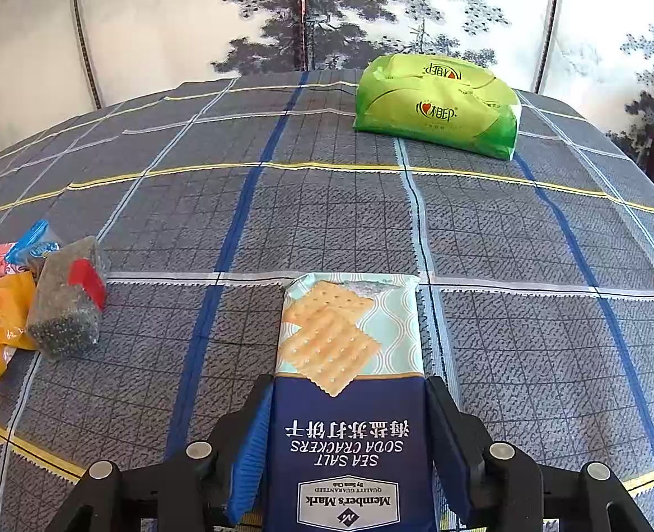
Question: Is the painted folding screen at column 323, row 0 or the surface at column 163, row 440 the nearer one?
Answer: The surface at column 163, row 440.

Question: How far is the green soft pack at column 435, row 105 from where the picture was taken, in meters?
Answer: 0.236 meters.

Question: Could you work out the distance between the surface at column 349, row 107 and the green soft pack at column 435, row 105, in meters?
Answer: 0.112 meters.

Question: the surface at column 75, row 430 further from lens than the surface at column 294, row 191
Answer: No.

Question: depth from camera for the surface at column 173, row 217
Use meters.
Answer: 0.206 meters.

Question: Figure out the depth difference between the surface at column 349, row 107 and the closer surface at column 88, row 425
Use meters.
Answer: 0.212 meters.

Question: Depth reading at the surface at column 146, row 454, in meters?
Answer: 0.105 meters.

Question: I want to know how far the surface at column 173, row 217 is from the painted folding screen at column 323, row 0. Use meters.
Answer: 0.509 meters.

